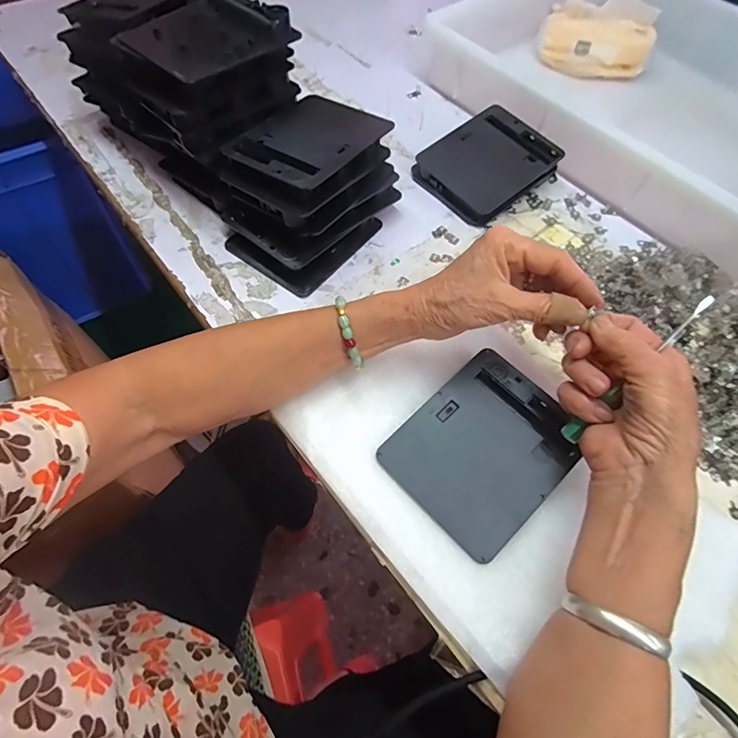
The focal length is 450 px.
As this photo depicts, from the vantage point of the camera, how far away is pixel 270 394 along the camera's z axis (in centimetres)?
34.3

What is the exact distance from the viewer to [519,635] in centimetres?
28.4

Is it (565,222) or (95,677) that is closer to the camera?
(95,677)

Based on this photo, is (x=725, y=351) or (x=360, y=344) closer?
(x=360, y=344)

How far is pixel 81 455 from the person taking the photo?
260mm

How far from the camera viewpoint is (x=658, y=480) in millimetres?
255

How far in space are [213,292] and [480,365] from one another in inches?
10.25

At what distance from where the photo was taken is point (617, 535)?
260 mm

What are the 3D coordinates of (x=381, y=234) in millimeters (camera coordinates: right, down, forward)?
(13, -144, 477)

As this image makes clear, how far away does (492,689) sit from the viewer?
282 mm

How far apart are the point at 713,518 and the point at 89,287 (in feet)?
3.195

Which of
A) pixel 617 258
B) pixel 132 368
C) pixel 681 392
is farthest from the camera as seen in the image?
pixel 617 258

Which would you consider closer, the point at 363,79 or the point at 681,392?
the point at 681,392

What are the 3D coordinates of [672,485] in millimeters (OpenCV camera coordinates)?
(171, 66, 251)

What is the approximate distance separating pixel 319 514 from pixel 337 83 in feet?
2.754

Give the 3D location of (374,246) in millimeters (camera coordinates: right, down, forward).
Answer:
(6, -128, 468)

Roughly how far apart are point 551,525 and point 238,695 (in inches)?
11.88

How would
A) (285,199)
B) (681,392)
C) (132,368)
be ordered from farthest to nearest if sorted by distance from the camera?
1. (285,199)
2. (132,368)
3. (681,392)

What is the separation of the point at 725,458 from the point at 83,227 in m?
0.923

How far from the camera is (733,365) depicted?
1.293ft

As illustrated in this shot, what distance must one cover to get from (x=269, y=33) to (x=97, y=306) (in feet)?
2.172

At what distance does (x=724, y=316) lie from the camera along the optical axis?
0.430m

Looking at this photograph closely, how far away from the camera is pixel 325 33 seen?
0.676 m
